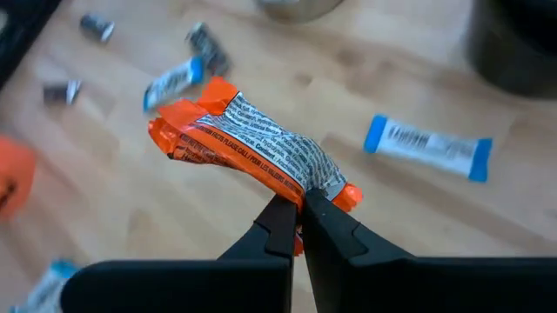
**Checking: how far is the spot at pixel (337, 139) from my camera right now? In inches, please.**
10.5 inches

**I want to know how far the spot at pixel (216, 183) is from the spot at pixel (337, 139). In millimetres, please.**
133 millimetres

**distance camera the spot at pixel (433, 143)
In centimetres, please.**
22.6 centimetres

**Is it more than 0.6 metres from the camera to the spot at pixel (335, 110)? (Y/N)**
N

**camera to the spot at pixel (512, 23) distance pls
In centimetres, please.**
15.8 centimetres

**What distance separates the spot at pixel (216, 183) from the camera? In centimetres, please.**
30.0 centimetres

